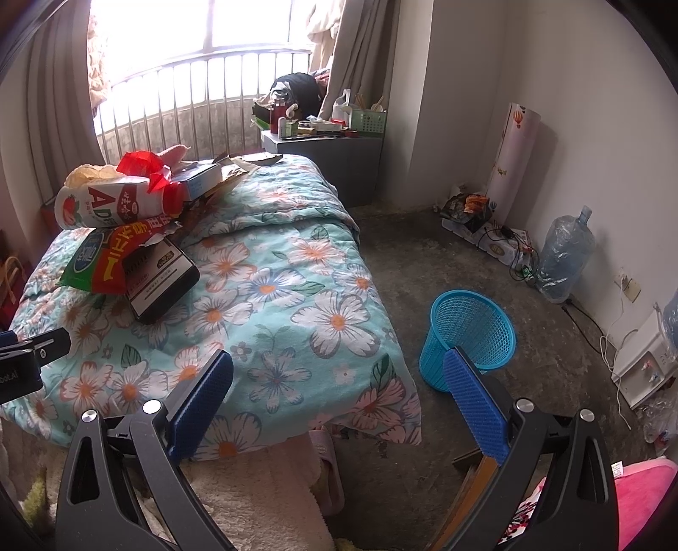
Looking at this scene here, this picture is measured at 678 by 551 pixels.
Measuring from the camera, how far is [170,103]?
152.1cm

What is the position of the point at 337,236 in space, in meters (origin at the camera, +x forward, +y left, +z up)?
(0.338, -0.002, 0.056)

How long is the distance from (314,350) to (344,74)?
1.523 metres

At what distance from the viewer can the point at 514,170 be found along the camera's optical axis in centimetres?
105.6

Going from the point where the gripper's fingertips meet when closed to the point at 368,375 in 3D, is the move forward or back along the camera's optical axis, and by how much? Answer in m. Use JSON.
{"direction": "forward", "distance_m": 0.071}

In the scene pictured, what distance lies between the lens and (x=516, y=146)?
97.6 cm

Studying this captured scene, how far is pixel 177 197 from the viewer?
0.262 meters

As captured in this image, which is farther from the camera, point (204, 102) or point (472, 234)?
point (204, 102)

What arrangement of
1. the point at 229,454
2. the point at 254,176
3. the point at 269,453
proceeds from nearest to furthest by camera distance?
the point at 229,454 < the point at 269,453 < the point at 254,176

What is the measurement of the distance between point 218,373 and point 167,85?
2.539 meters

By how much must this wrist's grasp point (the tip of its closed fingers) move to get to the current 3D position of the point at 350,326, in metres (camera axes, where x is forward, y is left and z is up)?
(0.099, -0.011, -0.005)

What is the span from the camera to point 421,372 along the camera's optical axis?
703mm

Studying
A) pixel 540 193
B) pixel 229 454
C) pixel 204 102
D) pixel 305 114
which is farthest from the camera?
pixel 204 102

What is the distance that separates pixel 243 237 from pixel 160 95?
92.01 inches

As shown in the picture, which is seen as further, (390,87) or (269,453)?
(390,87)

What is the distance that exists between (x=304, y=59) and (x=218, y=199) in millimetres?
2310

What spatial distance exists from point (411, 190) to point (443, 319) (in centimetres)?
92.1

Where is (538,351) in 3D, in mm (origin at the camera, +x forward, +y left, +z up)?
(771, -798, -280)

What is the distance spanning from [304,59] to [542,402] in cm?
283.6

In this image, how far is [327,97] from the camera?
121.5 cm

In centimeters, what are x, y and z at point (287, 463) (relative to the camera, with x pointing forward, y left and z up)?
(19.4, 4.5, -16.9)

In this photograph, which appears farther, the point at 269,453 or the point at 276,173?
the point at 276,173

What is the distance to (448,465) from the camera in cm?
50.9

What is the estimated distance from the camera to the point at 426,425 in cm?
60.0

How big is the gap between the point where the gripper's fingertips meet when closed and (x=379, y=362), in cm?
9.2

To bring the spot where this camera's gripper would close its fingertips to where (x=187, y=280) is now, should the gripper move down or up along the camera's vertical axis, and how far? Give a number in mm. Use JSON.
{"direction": "up", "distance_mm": 36}

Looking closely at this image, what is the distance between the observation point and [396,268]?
1.074 m
